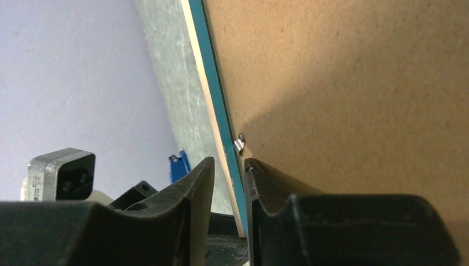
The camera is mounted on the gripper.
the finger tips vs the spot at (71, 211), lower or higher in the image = Higher
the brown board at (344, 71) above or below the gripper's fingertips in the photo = Above
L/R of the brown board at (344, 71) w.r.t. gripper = Right
